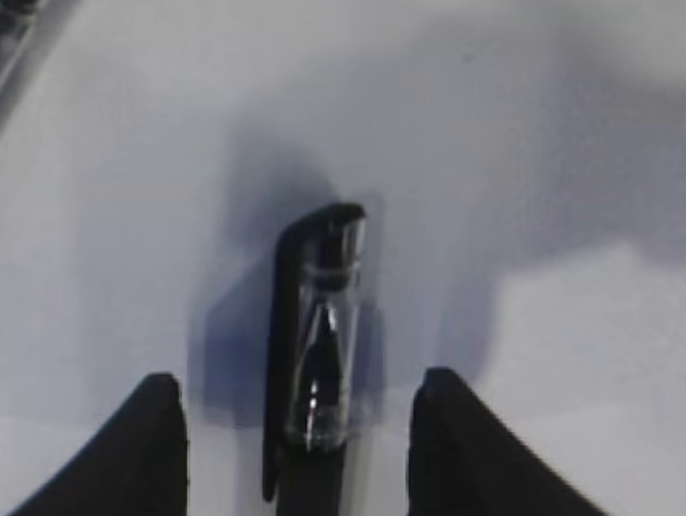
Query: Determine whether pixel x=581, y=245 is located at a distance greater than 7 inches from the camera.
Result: No
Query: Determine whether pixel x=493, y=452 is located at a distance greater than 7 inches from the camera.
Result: No
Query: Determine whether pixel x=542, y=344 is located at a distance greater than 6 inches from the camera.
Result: No
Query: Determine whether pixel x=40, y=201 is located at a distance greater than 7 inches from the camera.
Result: No
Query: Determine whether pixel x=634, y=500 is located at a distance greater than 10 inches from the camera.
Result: No
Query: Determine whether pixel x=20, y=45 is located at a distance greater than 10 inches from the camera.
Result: No
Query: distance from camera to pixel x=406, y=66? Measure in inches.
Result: 4.4
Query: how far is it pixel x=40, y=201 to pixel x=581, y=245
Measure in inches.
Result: 3.2
